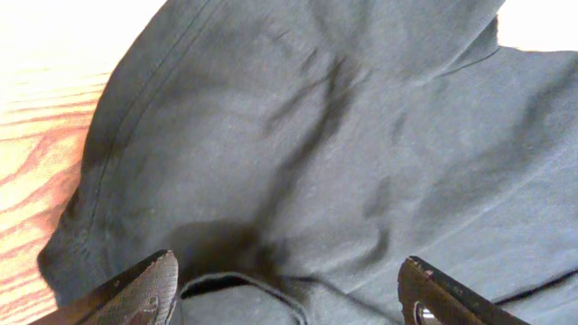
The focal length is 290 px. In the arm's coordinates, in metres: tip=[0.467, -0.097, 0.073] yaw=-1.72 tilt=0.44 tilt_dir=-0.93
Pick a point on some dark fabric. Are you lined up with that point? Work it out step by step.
Dark fabric: at (328, 138)
Spot straight below the gripper: (245, 201)
Error right in the image ~ 0.051 m
Error up in the image ~ 0.036 m
Image right, in the arm's axes = (cos(yaw), sin(yaw)) = (cos(-1.72), sin(-1.72)) = (-0.149, -0.989)
Image up, in the arm's axes = (-sin(yaw), cos(yaw)) = (0.989, -0.149)
Move = error right * image right + error up * image up = 0.051 * (-0.149, -0.989) + 0.036 * (0.989, -0.149) = (0.028, -0.056) m
Goal = tip + move = (0.467, -0.097) + (0.028, -0.056) = (0.495, -0.153) m
Distance to move = sqrt(0.028**2 + (-0.056)**2) = 0.063 m
Lined up (within 0.02 m)? 0.063 >= 0.02, so no
